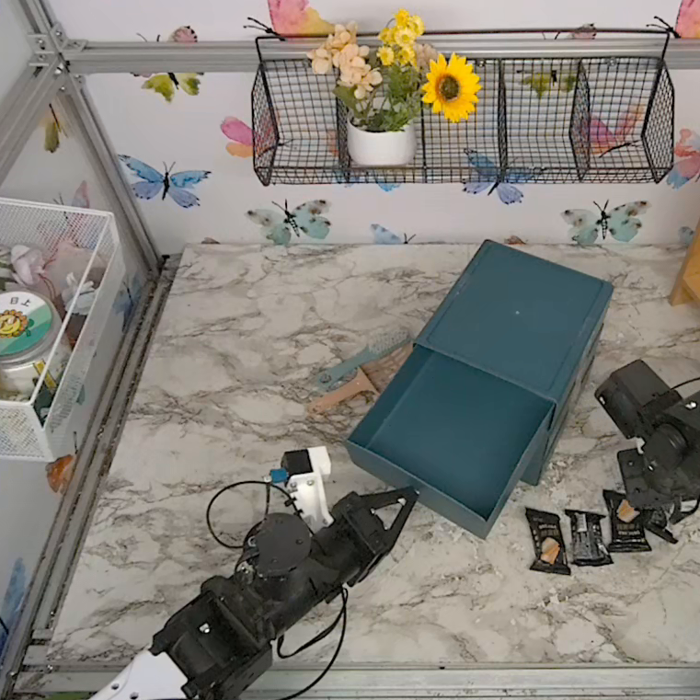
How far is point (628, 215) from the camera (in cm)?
120.9
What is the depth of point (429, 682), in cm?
81.8
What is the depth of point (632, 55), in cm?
94.1
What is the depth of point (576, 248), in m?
1.244
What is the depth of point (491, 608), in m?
0.859
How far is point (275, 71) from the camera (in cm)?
95.1
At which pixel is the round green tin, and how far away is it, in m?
(20, 326), 0.666 m
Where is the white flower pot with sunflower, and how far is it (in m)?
(395, 74), 0.875 m
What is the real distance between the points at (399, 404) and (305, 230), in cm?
50.2
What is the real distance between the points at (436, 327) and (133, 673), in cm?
46.7
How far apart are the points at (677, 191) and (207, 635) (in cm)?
95.8
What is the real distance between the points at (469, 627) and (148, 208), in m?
0.849
